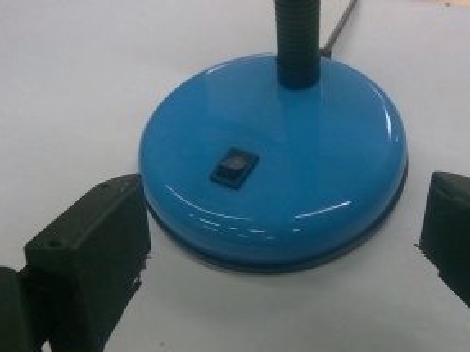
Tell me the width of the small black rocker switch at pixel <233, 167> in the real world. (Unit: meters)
Best guess: 0.015 meters.

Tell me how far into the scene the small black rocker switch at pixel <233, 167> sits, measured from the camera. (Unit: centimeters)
I'd say 16.2 centimeters.

